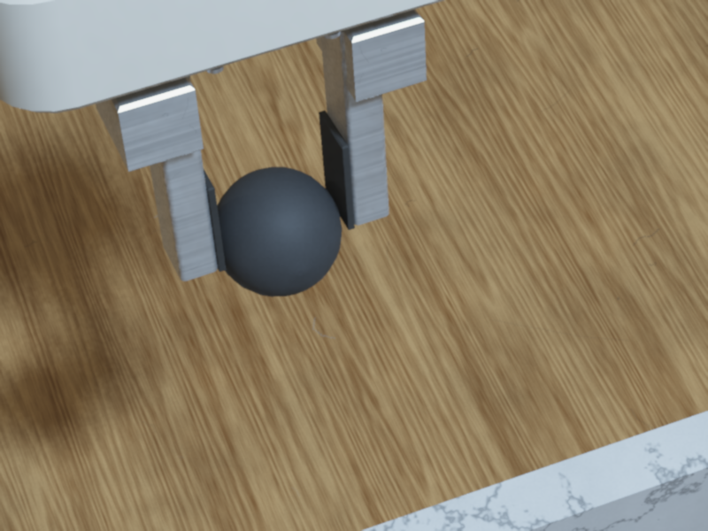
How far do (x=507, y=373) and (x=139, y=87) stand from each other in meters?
0.414

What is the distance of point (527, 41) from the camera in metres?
1.017

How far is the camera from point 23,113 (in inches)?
38.51

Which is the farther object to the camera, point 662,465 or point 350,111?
point 662,465

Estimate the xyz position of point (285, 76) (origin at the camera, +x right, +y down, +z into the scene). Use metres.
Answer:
(-0.035, -0.097, 0.998)

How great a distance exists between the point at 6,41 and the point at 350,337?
1.404 ft

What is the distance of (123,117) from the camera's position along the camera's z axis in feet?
1.726

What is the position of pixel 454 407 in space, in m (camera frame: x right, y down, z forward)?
(0.045, 0.064, 0.885)

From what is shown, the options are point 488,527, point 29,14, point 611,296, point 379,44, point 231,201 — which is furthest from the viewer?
point 611,296

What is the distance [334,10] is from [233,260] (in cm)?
9.6

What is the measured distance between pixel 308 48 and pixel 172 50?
1.649 feet

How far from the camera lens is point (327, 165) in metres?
0.595

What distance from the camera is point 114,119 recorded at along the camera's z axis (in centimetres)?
53.4

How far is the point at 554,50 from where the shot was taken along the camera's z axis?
3.326ft

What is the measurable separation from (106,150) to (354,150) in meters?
0.410

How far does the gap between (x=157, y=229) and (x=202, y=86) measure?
0.093 metres

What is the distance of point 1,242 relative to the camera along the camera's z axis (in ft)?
3.054

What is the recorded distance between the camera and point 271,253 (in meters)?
0.579

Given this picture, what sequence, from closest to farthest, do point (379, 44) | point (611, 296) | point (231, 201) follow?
point (379, 44)
point (231, 201)
point (611, 296)

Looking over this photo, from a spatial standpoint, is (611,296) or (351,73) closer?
(351,73)

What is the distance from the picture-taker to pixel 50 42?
495 mm

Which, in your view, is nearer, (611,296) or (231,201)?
(231,201)

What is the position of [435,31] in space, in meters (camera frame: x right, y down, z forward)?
(0.043, -0.122, 1.019)
